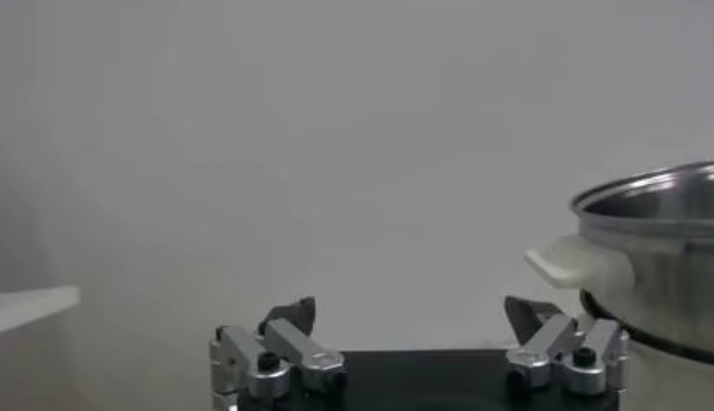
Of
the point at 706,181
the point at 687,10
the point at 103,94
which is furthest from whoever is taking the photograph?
the point at 103,94

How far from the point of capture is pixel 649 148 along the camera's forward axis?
0.591 meters

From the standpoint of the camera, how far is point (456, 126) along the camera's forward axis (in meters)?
0.619

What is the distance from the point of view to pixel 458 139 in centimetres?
62.1

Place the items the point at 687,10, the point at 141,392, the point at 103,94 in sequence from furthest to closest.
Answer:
1. the point at 141,392
2. the point at 103,94
3. the point at 687,10

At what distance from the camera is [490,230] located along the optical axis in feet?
2.074

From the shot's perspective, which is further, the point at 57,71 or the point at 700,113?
the point at 57,71

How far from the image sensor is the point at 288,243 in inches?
26.28

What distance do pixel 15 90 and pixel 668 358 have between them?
80.9 centimetres

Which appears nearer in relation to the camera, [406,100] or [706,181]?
[706,181]

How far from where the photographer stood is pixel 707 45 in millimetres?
566

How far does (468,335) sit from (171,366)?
0.431 meters

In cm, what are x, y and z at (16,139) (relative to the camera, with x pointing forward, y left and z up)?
(69.0, 47.6, 9.3)

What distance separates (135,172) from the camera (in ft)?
2.225

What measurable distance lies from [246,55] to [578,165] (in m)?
0.462

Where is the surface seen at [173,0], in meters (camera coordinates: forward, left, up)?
(0.638, 0.243, 0.272)

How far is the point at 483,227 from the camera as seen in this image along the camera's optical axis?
2.076ft

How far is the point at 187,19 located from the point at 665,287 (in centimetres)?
62.8

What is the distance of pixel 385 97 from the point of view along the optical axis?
2.049 feet

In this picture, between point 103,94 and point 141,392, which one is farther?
point 141,392

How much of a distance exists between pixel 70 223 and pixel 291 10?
17.07 inches

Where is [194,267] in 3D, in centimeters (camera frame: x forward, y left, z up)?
(68.8, 22.7, -8.6)

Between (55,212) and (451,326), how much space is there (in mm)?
581
